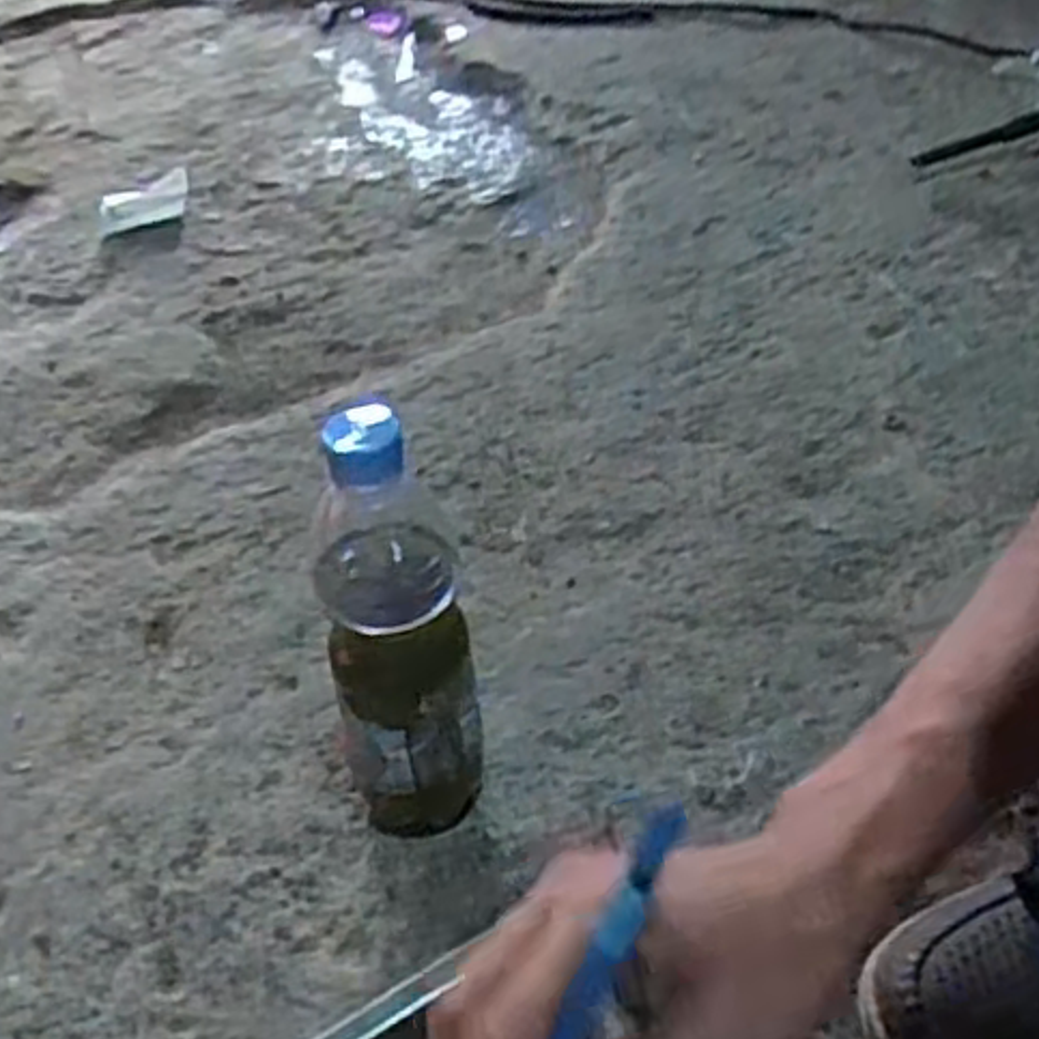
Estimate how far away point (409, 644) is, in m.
0.544
